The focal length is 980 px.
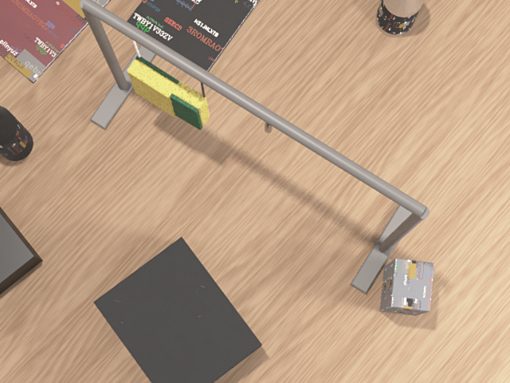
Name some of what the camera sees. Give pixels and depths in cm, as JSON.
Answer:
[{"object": "sponge", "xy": [152, 84], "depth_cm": 138.4}]

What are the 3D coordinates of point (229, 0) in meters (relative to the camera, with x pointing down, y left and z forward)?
(-0.331, 0.045, 1.694)

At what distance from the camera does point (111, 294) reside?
4.980 ft

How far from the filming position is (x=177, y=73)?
1.684m

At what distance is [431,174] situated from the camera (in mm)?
1654

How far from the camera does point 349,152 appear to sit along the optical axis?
1660mm

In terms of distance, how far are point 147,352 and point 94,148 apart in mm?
371

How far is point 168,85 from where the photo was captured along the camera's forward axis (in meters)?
1.383

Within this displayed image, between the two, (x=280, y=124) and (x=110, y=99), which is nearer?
(x=280, y=124)

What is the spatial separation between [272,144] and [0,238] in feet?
1.553

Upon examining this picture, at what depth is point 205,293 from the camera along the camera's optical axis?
151.9 cm

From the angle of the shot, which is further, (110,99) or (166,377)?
(110,99)

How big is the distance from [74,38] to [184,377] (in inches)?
24.33

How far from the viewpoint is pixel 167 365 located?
149.9 centimetres

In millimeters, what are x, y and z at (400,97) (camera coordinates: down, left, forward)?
(-161, -249, 1678)

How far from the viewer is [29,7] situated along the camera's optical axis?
1692 mm

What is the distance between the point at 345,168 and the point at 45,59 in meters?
0.667

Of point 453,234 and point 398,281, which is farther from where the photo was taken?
point 453,234
